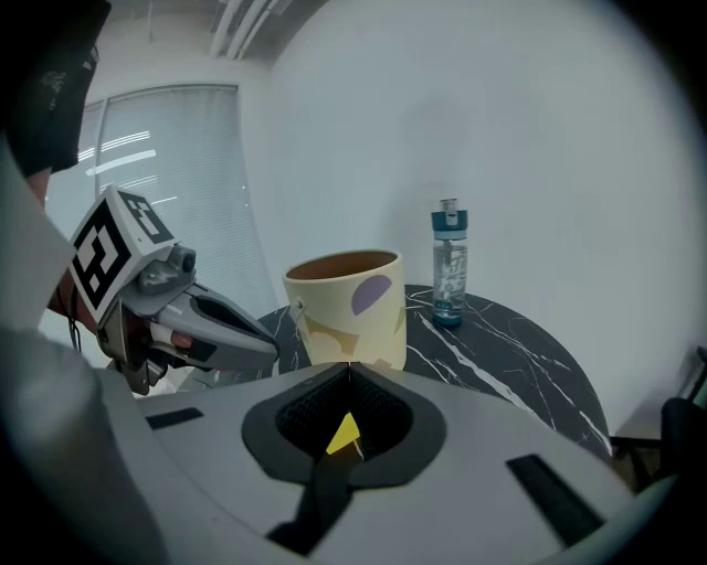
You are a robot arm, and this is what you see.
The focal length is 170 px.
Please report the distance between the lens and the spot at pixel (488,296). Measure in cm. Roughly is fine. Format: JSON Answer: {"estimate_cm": 51}
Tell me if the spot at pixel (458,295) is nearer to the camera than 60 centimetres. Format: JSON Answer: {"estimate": true}
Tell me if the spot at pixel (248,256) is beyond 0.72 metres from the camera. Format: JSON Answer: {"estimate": true}
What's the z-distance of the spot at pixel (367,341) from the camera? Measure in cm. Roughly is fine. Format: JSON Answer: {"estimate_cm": 19}
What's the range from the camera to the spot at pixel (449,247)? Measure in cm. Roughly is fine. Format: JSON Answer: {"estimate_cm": 29}
